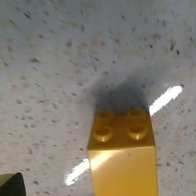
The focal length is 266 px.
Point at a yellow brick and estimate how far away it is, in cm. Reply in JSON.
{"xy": [124, 160], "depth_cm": 12.2}
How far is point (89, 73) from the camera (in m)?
0.139
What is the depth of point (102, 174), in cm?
12.5
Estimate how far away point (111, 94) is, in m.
0.144
